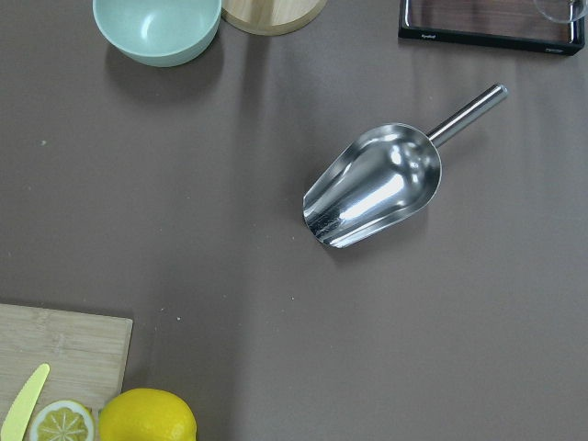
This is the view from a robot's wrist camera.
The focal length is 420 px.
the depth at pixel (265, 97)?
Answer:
approx. 48.6 centimeters
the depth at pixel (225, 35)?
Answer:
approx. 50.1 centimeters
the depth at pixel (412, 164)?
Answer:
approx. 43.7 centimeters
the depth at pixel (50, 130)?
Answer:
approx. 47.7 centimeters
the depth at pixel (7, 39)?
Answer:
approx. 49.8 centimeters
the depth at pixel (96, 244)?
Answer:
approx. 45.2 centimeters
